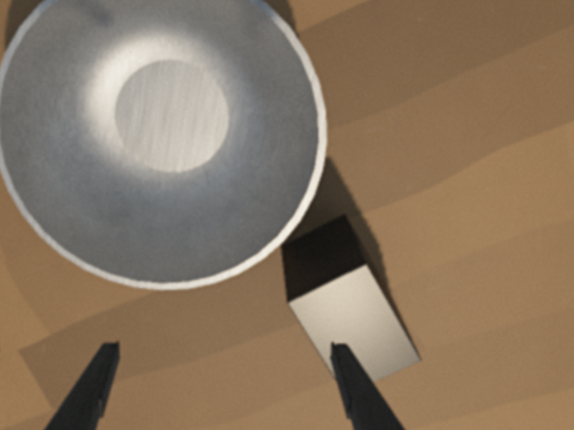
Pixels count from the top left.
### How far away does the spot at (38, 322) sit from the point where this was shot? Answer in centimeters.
34

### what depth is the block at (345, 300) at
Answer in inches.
11

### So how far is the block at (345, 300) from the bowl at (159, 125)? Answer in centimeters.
13

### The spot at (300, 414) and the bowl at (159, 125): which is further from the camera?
spot at (300, 414)

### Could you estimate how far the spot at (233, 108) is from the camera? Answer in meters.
0.29

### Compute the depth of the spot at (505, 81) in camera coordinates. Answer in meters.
0.30

